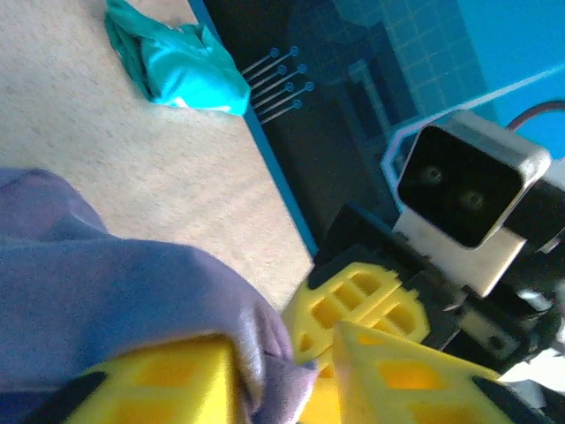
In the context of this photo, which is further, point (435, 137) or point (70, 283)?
point (435, 137)

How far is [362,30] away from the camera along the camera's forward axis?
1.977ft

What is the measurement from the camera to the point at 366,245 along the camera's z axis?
0.552 ft

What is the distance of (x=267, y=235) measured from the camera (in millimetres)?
627

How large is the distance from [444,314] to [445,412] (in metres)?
0.082

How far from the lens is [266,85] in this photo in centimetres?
71.2

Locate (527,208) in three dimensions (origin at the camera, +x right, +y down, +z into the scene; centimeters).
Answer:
(8.9, -0.1, 12.4)

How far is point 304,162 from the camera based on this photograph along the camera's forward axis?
28.90 inches

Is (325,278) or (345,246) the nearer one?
(325,278)

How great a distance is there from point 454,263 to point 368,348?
104 millimetres

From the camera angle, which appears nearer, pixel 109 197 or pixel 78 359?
pixel 78 359

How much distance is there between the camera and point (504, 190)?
11.9 centimetres

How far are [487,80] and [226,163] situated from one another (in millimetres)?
449

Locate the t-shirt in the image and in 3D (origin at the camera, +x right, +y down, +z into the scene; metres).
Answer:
[115, 291], at (-0.040, 0.019, 0.082)

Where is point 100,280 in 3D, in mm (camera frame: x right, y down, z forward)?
(-45, 17, 84)

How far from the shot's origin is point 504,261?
0.465ft

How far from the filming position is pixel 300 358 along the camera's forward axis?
11.3cm
